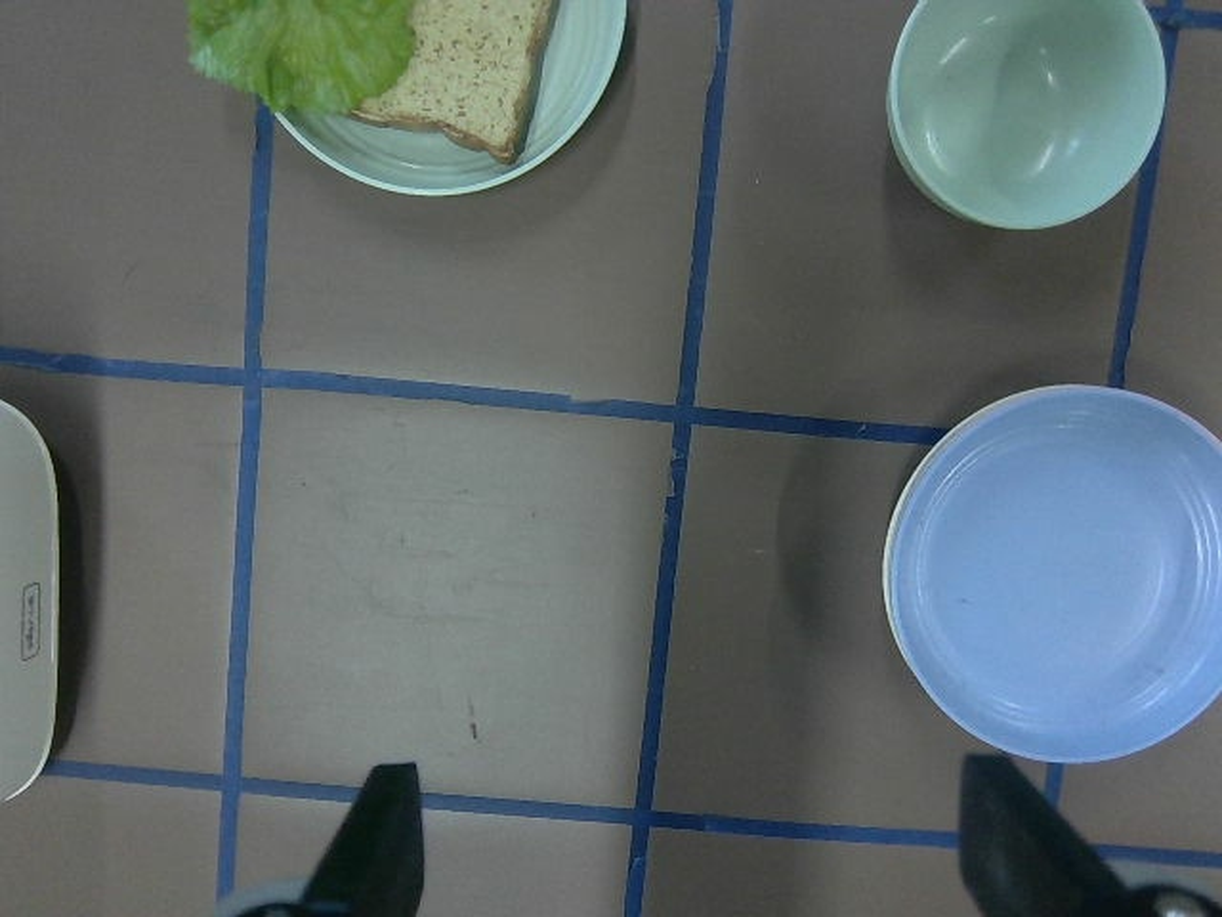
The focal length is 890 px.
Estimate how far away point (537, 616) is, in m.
0.510
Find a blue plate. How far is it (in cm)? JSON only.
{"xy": [1054, 562], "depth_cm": 50.4}
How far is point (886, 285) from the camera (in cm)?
49.5
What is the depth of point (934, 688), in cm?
49.0
